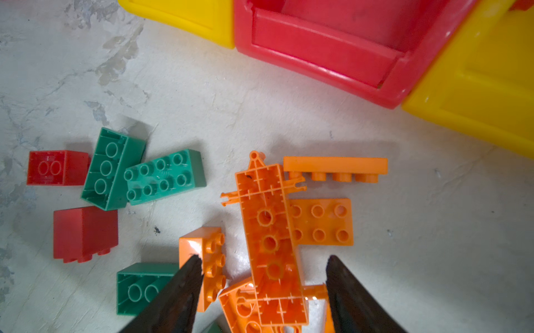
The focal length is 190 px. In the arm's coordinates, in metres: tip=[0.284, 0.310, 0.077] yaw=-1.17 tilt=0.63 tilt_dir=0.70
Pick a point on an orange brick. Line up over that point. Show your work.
Orange brick: pixel (203, 242)
Spot straight below the gripper: (272, 250)
Error right in the picture ≈ -0.052 m
Error up in the picture ≈ 0.003 m
Picture right, in the arm's axes = (cos(yaw), sin(yaw)) = (cos(-1.17), sin(-1.17)) = (0.390, -0.921)
Picture up, in the arm's axes = (-sin(yaw), cos(yaw)) = (0.921, 0.390)
Move = error right × picture right + error up × picture up = -0.052 × (0.390, -0.921) + 0.003 × (0.921, 0.390) = (-0.018, 0.049) m
Goal = tip + move = (0.284, 0.310) + (-0.018, 0.049) = (0.266, 0.359) m
Distance to move = √((-0.018)² + 0.049²) = 0.052 m
Already lined up (within 0.02 m)? 0.052 ≥ 0.02, so no
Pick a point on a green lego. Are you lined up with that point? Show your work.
Green lego: pixel (119, 150)
Spot straight below the gripper: (272, 250)
Error right in the picture ≈ -0.140 m
Error up in the picture ≈ 0.071 m
Picture right, in the arm's axes = (cos(yaw), sin(yaw)) = (cos(-1.17), sin(-1.17)) = (0.390, -0.921)
Picture up, in the arm's axes = (-sin(yaw), cos(yaw)) = (0.921, 0.390)
Move = error right × picture right + error up × picture up = -0.140 × (0.390, -0.921) + 0.071 × (0.921, 0.390) = (0.011, 0.157) m
Goal = tip + move = (0.284, 0.310) + (0.011, 0.157) = (0.295, 0.467) m
Distance to move = √(0.011² + 0.157²) = 0.157 m
Lined up (within 0.02 m)? 0.157 ≥ 0.02, so no
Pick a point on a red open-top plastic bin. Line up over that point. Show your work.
Red open-top plastic bin: pixel (364, 45)
Spot straight below the gripper: (272, 250)
Error right in the picture ≈ 0.058 m
Error up in the picture ≈ 0.116 m
Picture right, in the arm's axes = (cos(yaw), sin(yaw)) = (cos(-1.17), sin(-1.17)) = (0.390, -0.921)
Picture up, in the arm's axes = (-sin(yaw), cos(yaw)) = (0.921, 0.390)
Move = error right × picture right + error up × picture up = 0.058 × (0.390, -0.921) + 0.116 × (0.921, 0.390) = (0.129, -0.008) m
Goal = tip + move = (0.284, 0.310) + (0.129, -0.008) = (0.413, 0.302) m
Distance to move = √(0.129² + (-0.008)²) = 0.129 m
Already lined up (within 0.02 m)? 0.129 ≥ 0.02, so no
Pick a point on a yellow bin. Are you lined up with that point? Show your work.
Yellow bin: pixel (473, 94)
Spot straight below the gripper: (272, 250)
Error right in the picture ≈ 0.109 m
Error up in the picture ≈ 0.084 m
Picture right, in the arm's axes = (cos(yaw), sin(yaw)) = (cos(-1.17), sin(-1.17)) = (0.390, -0.921)
Picture up, in the arm's axes = (-sin(yaw), cos(yaw)) = (0.921, 0.390)
Move = error right × picture right + error up × picture up = 0.109 × (0.390, -0.921) + 0.084 × (0.921, 0.390) = (0.120, -0.068) m
Goal = tip + move = (0.284, 0.310) + (0.120, -0.068) = (0.404, 0.242) m
Distance to move = √(0.120² + (-0.068)²) = 0.138 m
Lined up (within 0.02 m)? 0.138 ≥ 0.02, so no
